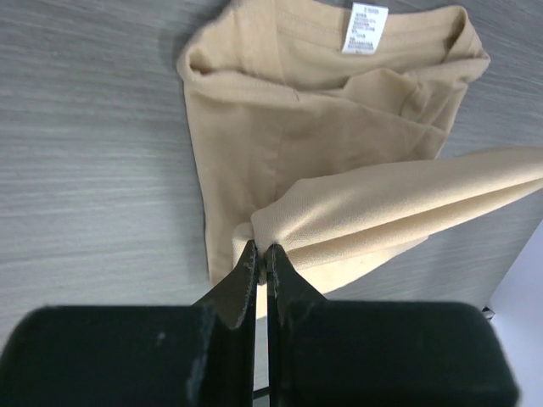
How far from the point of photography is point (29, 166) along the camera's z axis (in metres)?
0.18

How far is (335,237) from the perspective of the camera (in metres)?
0.17

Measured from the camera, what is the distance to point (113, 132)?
19.4 centimetres

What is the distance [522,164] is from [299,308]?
23.5cm

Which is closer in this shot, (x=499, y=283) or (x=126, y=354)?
(x=126, y=354)

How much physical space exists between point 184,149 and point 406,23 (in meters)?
0.19

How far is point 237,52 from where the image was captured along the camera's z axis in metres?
0.20

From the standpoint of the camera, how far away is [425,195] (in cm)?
17.9

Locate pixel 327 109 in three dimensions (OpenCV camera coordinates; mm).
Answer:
(41, -70, 245)

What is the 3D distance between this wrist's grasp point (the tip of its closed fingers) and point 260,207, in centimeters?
11.0

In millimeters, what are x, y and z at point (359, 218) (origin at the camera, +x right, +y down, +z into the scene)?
(43, 6, 165)

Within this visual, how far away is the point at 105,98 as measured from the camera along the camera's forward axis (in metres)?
0.18

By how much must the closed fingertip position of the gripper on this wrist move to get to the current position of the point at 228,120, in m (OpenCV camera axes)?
(-0.025, -0.073, 0.067)

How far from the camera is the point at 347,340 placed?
0.105 feet

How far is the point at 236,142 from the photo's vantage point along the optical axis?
227mm

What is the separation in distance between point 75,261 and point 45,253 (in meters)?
0.02

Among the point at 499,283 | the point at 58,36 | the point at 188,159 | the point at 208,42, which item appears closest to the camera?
the point at 58,36

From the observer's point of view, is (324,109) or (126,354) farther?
(324,109)

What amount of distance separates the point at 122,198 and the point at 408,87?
0.24 metres

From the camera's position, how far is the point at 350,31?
22.3cm

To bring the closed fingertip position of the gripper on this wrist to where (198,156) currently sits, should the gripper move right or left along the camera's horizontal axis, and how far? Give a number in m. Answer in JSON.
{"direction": "left", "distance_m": 0.046}

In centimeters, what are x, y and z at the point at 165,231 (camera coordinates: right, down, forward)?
(-7.8, 1.9, 24.3)

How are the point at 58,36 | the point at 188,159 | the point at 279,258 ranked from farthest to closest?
the point at 188,159 → the point at 58,36 → the point at 279,258

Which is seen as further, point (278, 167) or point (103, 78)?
point (278, 167)

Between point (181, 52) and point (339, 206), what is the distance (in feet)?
0.40

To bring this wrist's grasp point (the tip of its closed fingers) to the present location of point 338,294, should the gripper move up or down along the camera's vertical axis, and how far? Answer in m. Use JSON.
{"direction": "down", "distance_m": 0.087}

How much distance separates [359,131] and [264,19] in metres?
0.12
